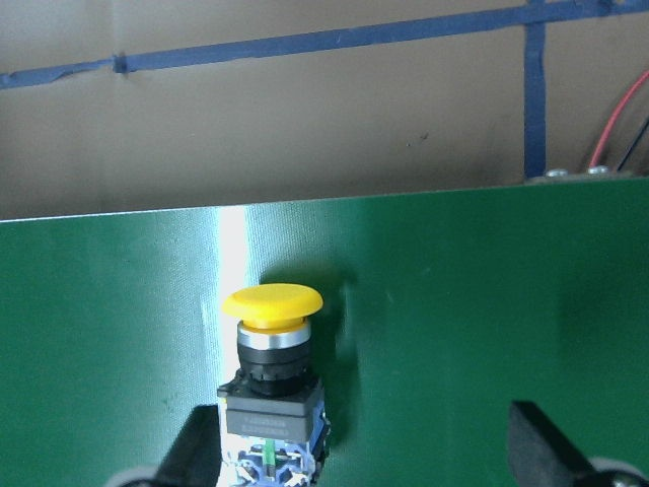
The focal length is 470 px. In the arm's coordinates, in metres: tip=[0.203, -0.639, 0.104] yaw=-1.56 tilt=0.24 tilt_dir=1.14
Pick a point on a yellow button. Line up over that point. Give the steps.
Yellow button: pixel (271, 371)
Spot straight below the gripper: (375, 379)
Error right in the image ≈ -0.037 m
Error up in the image ≈ 0.009 m
Image right, in the arm's axes = (cos(yaw), sin(yaw)) = (cos(-1.56), sin(-1.56)) = (0.011, -1.000)
Image up, in the arm's axes = (-sin(yaw), cos(yaw)) = (1.000, 0.011)
Move = error right × image right + error up × image up = -0.037 × (0.011, -1.000) + 0.009 × (1.000, 0.011) = (0.009, 0.037) m
Goal = tip + move = (0.203, -0.639) + (0.009, 0.037) = (0.212, -0.602) m
Distance to move = √(0.009² + 0.037²) = 0.038 m
Lined up to begin with (within 0.02 m)? 0.038 ≥ 0.02, so no
